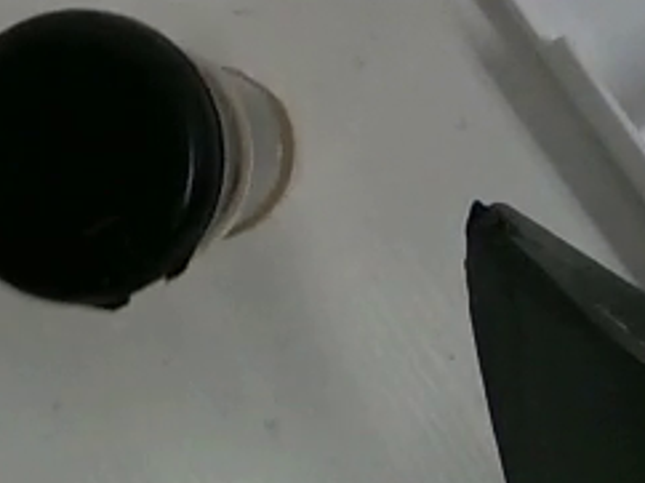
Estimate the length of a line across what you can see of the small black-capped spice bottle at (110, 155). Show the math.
Physical span ~ 3.8 cm
Edge pixels: (41, 294), (167, 41)
Span in the image = sqrt((167 - 41)**2 + (294 - 41)**2) = 283 px
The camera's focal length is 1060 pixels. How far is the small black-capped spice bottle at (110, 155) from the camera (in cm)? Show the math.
Distance = focal length * physical span / span in the image = 1060 * 3.8 / 283 = 14.2 cm
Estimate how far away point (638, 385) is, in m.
0.09
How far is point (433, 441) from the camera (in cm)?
23.5
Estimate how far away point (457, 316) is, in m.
0.24
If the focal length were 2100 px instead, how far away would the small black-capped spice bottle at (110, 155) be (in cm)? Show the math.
Distance = focal length * physical span / span in the image = 2100 * 3.8 / 283 = 28.2 cm
